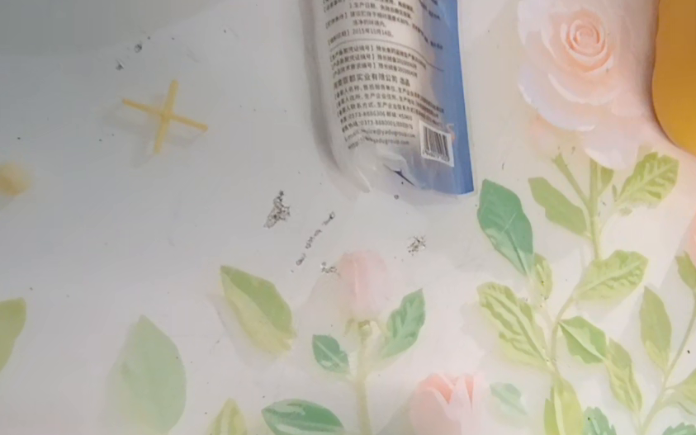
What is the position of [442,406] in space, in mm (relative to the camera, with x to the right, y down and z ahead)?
(49, 92, 276)

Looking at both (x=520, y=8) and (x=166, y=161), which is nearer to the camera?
(x=166, y=161)

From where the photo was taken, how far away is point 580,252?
31.3 centimetres

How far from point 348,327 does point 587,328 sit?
5.66 inches

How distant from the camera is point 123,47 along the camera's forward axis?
28.1 cm

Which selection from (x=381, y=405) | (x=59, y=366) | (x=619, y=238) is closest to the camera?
(x=59, y=366)

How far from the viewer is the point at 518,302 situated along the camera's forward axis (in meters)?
0.298

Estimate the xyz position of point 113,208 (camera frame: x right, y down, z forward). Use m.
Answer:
(-0.094, -0.001, 0.265)

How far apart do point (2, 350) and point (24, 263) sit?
0.033 metres

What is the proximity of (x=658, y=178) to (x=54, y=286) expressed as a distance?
0.333m

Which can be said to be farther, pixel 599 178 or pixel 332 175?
pixel 599 178

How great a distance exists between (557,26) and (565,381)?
20.2 cm

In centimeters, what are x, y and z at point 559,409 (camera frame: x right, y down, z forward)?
(12.0, 10.2, 29.0)

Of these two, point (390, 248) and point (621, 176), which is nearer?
point (390, 248)

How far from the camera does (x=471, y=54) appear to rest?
0.322m

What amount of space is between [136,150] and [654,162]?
295 millimetres

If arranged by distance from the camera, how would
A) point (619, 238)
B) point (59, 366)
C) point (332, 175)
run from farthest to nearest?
1. point (619, 238)
2. point (332, 175)
3. point (59, 366)

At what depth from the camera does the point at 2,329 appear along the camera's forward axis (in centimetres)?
24.7

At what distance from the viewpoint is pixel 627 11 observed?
0.359 metres

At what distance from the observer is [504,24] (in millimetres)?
332

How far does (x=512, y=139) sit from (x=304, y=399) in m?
0.177

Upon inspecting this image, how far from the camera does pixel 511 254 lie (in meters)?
0.303

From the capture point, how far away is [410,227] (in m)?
0.293
